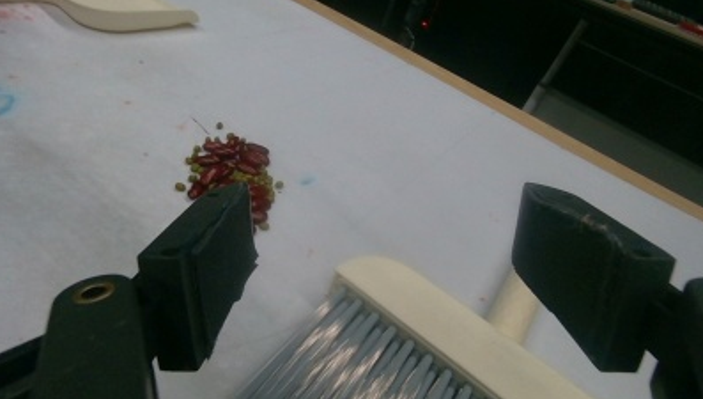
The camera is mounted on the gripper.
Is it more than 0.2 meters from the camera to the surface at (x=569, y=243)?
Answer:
no
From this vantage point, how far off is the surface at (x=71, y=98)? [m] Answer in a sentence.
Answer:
The z-distance from the camera to the surface at (x=71, y=98) is 0.256 meters.
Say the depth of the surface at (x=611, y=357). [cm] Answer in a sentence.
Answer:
From where the picture was taken, the surface at (x=611, y=357) is about 7.0 centimeters away.
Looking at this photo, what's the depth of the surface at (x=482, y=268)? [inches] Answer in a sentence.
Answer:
The camera sees the surface at (x=482, y=268) at a depth of 9.4 inches.
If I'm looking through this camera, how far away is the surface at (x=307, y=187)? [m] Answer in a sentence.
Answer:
The camera is separated from the surface at (x=307, y=187) by 0.251 meters.
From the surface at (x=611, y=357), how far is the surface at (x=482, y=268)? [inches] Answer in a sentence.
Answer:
As the crow flies, the surface at (x=611, y=357) to the surface at (x=482, y=268) is 6.8 inches.
